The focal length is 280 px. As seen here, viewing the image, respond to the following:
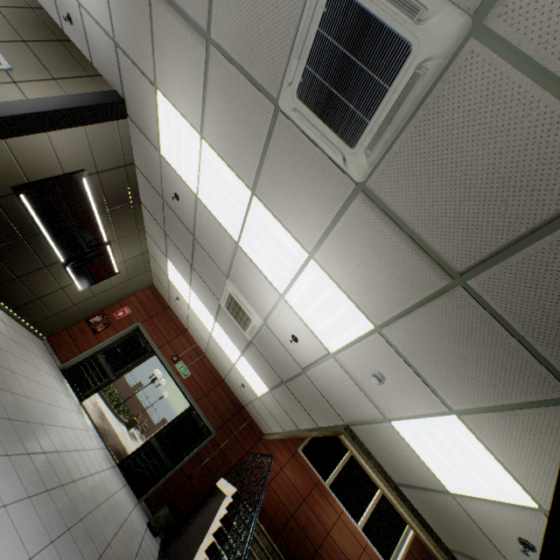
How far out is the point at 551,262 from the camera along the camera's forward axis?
1554mm

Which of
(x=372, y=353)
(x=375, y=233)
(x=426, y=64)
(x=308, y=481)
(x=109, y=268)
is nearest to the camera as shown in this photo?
(x=426, y=64)

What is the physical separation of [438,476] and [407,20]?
4172 mm

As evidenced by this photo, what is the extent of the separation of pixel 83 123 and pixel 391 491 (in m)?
7.13

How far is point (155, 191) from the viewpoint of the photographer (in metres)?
5.34

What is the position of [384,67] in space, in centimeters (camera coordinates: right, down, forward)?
(61, -124, 164)

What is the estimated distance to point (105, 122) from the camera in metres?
4.51

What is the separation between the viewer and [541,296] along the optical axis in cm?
166

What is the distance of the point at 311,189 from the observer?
254 cm

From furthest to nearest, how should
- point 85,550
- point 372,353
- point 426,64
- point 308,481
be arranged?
point 308,481 → point 85,550 → point 372,353 → point 426,64

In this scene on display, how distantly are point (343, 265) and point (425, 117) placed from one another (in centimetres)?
136

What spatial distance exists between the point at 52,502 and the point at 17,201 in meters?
4.38

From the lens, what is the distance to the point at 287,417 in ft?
20.0

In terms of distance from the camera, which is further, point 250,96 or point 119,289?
point 119,289

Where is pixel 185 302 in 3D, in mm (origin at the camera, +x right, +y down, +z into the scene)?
(-2560, 607, 7621)

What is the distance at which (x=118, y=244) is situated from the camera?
6.90 metres

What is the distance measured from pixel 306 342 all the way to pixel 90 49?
5.68m

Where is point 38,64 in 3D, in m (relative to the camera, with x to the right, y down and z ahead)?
(-3.70, -3.31, 4.29)

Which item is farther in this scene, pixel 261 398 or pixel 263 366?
pixel 261 398

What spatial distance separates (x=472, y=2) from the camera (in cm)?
131

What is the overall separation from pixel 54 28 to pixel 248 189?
507 cm

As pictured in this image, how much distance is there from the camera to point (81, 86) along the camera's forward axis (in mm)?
4340

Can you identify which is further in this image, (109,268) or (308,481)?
(308,481)
